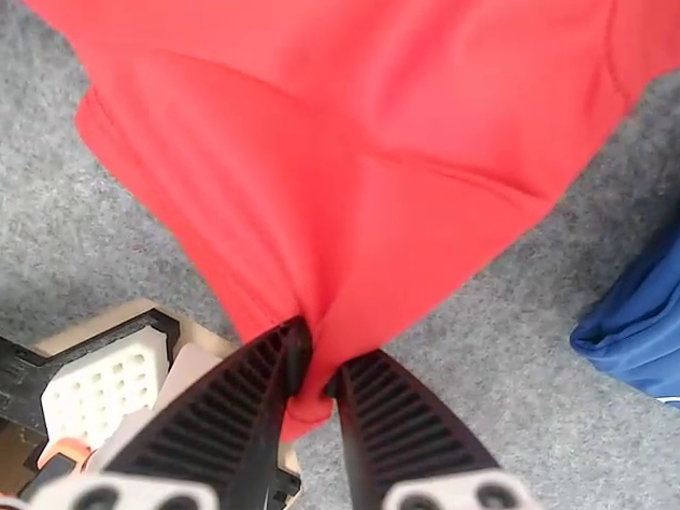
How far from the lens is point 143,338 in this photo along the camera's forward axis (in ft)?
0.702

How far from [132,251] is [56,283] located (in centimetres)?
3.8

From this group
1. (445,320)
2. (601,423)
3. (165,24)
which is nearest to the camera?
(165,24)

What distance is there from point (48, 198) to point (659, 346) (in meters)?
0.251

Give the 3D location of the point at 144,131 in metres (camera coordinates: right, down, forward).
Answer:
(-0.066, -0.042, 0.167)

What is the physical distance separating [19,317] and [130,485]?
0.186 metres

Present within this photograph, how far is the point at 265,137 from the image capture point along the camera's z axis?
167mm

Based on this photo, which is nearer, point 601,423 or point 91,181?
point 91,181

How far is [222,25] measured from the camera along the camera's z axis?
6.38 inches

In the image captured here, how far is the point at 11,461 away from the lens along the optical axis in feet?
0.769

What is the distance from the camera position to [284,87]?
0.168m

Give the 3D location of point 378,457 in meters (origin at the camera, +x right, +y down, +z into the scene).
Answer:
(0.007, 0.037, 0.088)

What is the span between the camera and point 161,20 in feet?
0.529

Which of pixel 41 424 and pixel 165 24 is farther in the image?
pixel 41 424

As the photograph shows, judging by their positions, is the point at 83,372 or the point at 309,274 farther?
the point at 83,372

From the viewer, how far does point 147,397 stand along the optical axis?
21.6 cm

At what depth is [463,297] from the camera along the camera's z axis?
22.1cm

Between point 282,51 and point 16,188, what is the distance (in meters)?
0.123

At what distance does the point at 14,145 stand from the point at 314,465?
20.1cm

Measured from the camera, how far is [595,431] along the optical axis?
0.831 feet

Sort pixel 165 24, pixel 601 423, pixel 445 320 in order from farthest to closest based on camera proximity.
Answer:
pixel 601 423, pixel 445 320, pixel 165 24

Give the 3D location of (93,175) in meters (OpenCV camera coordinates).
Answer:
(-0.099, -0.032, 0.197)

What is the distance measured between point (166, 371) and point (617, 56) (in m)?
0.220
